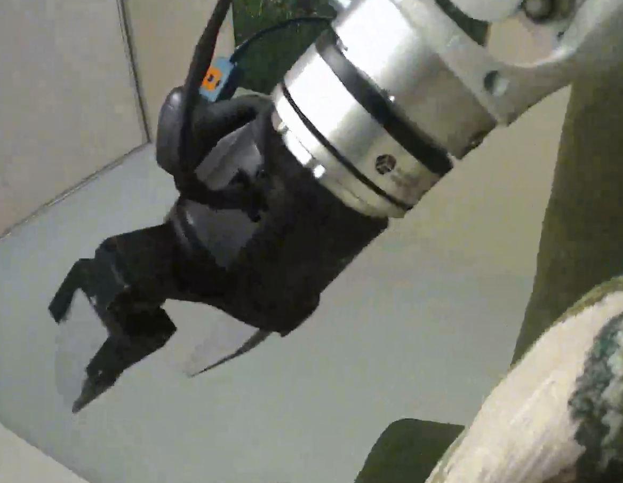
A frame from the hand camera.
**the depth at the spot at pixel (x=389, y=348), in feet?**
4.6

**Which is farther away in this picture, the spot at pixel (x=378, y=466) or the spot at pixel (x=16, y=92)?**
spot at pixel (x=16, y=92)

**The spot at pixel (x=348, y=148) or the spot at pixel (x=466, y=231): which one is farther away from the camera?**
spot at pixel (x=466, y=231)

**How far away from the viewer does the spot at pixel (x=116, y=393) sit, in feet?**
4.2

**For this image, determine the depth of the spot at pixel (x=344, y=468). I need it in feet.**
3.6

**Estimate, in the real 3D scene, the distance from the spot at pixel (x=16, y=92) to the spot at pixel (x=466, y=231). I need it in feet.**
4.9

